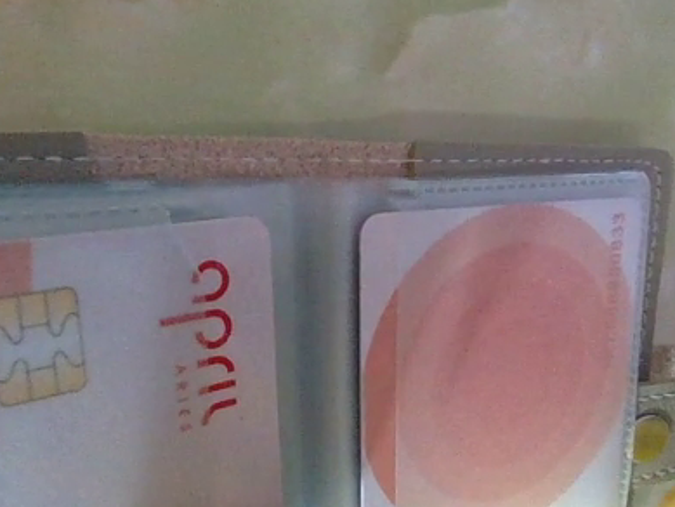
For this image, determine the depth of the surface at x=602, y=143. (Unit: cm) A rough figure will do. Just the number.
13

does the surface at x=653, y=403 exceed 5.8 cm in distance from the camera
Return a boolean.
True

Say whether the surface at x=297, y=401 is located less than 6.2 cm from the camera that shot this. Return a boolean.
False

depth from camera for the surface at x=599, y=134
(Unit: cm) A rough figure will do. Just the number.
13

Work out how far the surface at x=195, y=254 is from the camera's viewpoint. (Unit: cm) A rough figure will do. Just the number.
8

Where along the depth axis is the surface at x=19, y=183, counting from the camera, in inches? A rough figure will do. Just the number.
3

